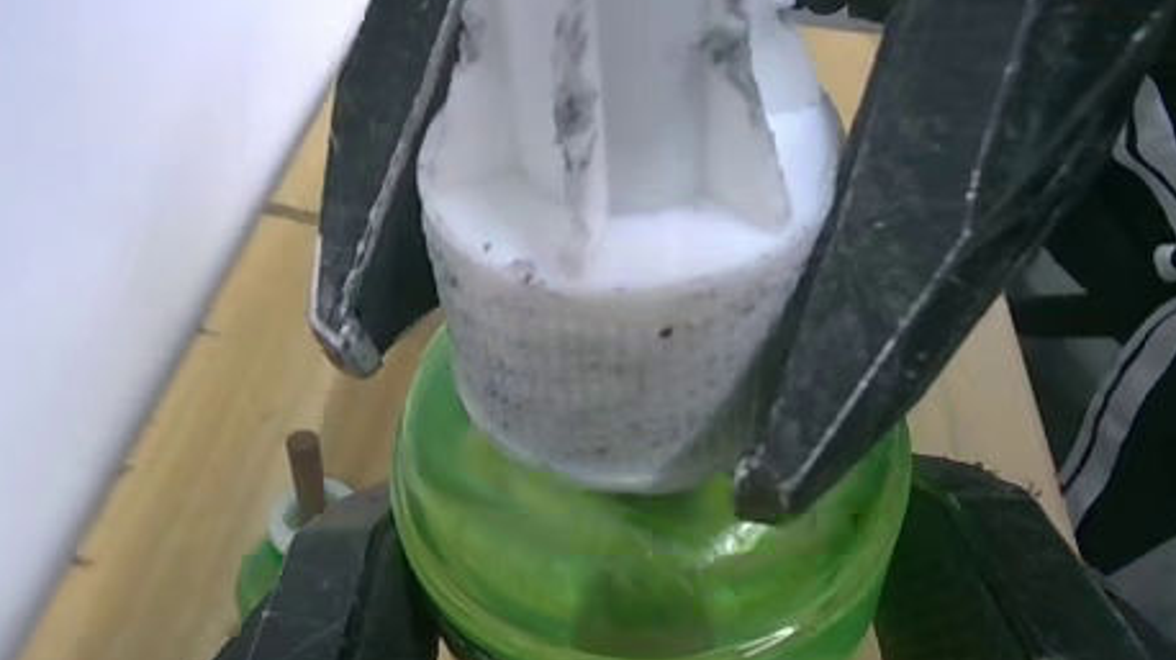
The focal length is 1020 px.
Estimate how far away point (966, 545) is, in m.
0.072
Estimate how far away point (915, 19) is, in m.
0.061
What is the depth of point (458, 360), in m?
0.064
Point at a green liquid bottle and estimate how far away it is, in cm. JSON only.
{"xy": [635, 648], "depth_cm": 6.8}
